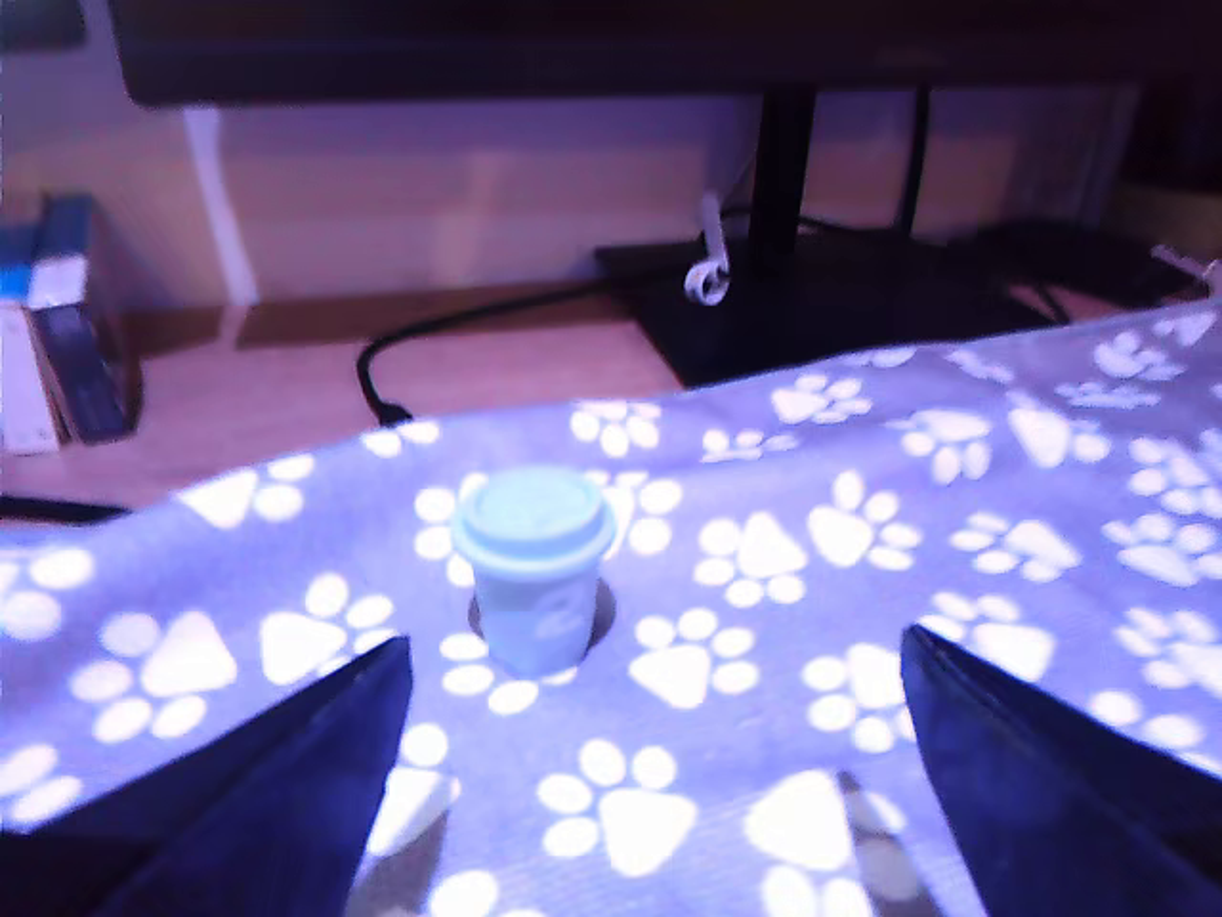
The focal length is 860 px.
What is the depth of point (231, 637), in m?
0.204
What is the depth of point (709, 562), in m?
0.235
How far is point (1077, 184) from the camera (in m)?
0.532
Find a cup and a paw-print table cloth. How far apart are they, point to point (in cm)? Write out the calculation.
Cup: pixel (537, 530), depth: about 18.0 cm
Paw-print table cloth: pixel (1012, 495), depth: about 26.5 cm
Difference in the image plane: about 13.8 cm
Depth difference = 26.5 - 18.0 = 8.5 cm
Straight-line distance = sqrt(difference in the image plane^2 + depth difference^2) = sqrt(13.8^2 + 8.5^2) = 16.2 cm
